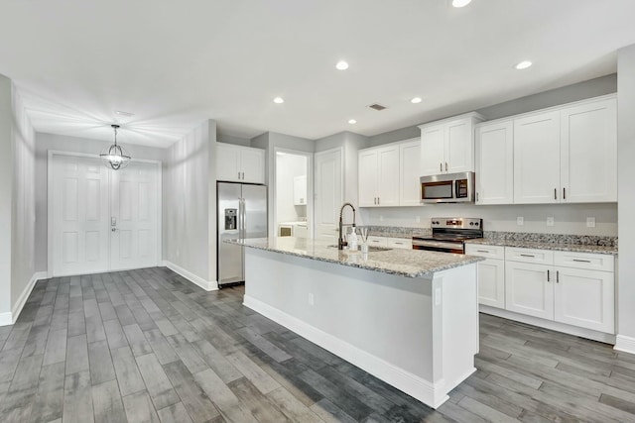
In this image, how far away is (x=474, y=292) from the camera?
2.43 metres

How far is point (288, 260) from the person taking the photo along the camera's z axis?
333cm

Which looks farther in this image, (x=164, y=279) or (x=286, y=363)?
(x=164, y=279)

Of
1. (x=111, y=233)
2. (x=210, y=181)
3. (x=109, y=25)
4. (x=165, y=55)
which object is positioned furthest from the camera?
(x=111, y=233)

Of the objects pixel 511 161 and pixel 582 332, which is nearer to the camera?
pixel 582 332

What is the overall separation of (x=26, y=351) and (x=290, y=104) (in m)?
3.82

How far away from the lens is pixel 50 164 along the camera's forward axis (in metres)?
5.64

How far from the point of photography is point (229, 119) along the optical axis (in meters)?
4.84

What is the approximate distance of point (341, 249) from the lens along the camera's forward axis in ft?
9.73

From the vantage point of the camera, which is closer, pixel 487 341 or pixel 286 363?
pixel 286 363

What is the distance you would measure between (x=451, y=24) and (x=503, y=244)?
2500 mm

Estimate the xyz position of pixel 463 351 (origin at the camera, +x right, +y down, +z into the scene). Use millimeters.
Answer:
(1104, 1056, 2303)

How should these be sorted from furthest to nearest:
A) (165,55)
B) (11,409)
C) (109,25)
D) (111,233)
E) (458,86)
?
(111,233) → (458,86) → (165,55) → (109,25) → (11,409)

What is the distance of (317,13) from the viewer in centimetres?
226

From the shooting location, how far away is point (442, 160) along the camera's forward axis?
4410 mm

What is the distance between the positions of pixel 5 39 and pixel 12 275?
2509 millimetres

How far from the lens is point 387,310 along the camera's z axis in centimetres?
228

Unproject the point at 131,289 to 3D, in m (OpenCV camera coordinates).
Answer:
(-2.96, 1.25, 4.86)

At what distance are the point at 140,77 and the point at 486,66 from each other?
3624 millimetres

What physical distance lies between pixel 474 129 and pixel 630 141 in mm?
1610

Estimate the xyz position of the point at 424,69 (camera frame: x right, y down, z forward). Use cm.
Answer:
(110, -147, 316)

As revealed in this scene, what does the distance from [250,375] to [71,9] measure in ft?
9.84

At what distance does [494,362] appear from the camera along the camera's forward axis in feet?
8.41
